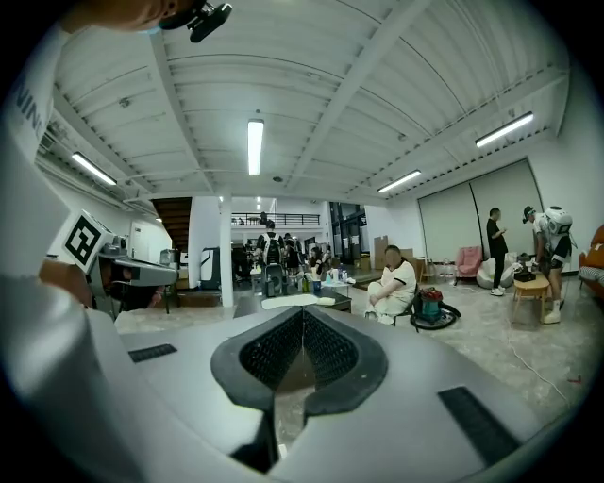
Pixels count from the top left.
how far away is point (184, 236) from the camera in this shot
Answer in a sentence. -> Relative to the camera, point (184, 236) sits at a depth of 405.9 cm.
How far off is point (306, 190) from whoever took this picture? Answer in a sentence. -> In this image, the depth of point (306, 190) is roughly 384.0 cm.
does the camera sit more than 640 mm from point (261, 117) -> yes
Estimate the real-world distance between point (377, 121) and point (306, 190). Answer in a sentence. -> The distance from point (377, 121) to point (306, 190) is 248.5 cm.
